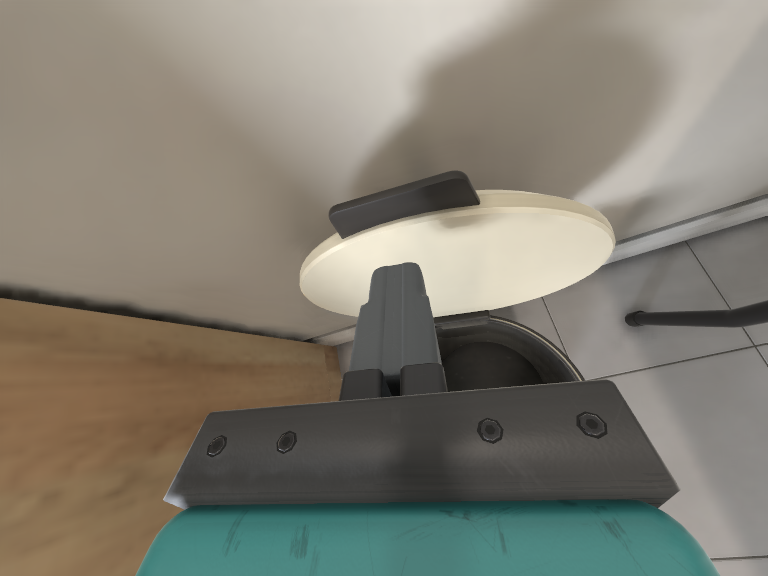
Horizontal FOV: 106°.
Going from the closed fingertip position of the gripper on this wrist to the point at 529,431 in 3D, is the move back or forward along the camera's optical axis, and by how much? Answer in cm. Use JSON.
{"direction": "back", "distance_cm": 7.6}

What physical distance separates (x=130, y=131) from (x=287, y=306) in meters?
0.345

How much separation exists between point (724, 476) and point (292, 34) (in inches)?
33.07

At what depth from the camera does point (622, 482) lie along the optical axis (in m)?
0.046

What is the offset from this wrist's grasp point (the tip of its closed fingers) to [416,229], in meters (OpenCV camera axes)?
(0.008, -0.035, 0.024)

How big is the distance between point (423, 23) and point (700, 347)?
73.6 cm

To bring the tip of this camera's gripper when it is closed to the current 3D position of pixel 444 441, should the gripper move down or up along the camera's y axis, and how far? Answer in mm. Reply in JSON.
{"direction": "down", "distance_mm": 26}

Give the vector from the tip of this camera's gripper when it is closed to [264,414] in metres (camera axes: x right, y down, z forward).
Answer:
(-0.038, 0.027, -0.060)

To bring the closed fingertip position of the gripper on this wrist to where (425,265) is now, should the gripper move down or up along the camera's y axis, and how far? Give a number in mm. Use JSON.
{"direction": "up", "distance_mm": 20}

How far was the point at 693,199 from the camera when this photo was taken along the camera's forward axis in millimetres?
446

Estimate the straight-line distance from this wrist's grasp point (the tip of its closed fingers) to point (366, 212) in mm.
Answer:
47

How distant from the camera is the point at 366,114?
19.5 cm

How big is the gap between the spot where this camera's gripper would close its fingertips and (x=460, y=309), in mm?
227

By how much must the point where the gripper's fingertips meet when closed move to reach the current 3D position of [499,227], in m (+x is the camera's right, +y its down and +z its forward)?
(0.054, -0.037, 0.028)

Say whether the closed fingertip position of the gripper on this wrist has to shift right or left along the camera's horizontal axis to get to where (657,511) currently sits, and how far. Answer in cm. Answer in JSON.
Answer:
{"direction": "right", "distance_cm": 3.2}

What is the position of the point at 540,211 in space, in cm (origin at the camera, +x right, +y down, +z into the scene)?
(7.9, -3.9, 14.7)

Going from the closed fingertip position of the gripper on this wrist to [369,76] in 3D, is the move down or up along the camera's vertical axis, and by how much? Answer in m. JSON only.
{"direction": "up", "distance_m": 0.129}

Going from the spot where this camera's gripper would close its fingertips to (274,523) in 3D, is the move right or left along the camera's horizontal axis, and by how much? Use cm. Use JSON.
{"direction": "left", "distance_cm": 2.9}

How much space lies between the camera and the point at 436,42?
0.535 feet

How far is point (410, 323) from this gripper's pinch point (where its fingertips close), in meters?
0.041
